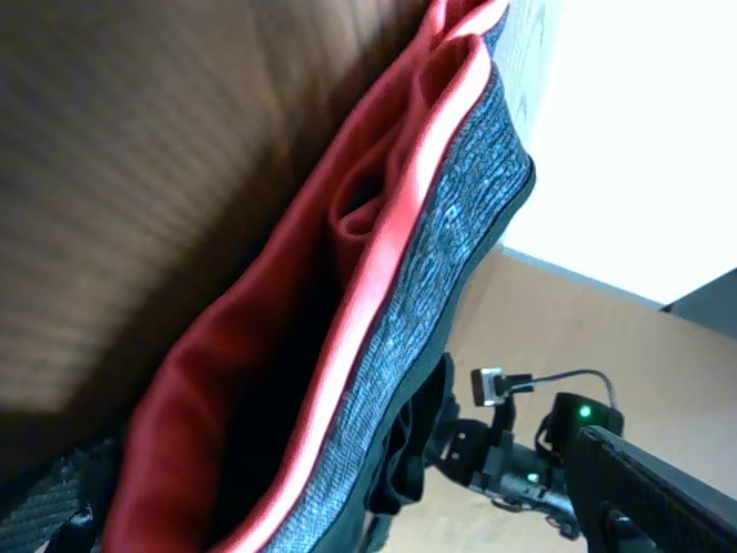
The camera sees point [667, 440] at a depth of 110.2 centimetres.
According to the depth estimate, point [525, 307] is 115.7 centimetres from the camera.
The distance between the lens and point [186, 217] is 9.4 centimetres.
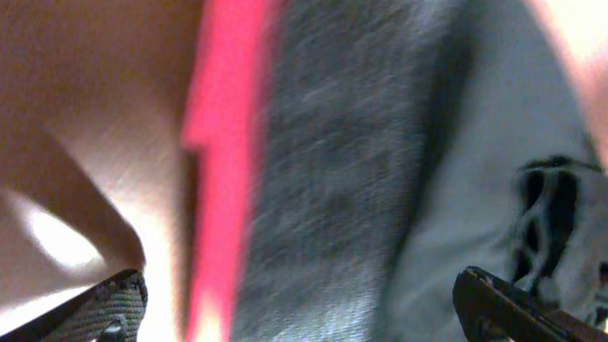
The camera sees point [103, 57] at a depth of 7.8 centimetres.
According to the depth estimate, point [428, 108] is 15.3 centimetres from the camera.
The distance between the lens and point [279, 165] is 11.7 centimetres.
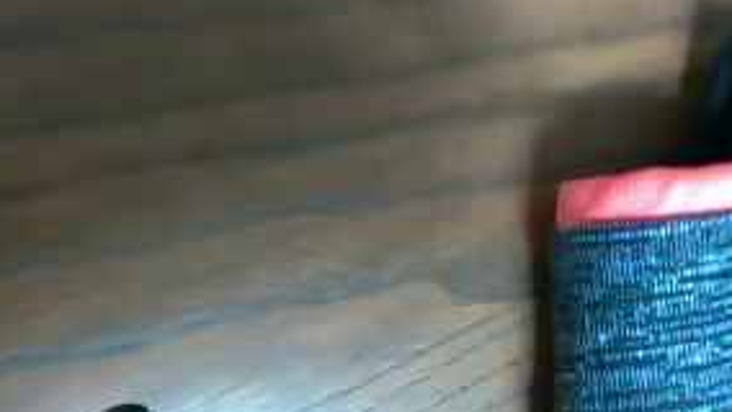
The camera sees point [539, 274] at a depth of 16.4 centimetres.
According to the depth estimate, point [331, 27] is 15.1 centimetres from the camera.
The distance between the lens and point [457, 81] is 15.9 centimetres.
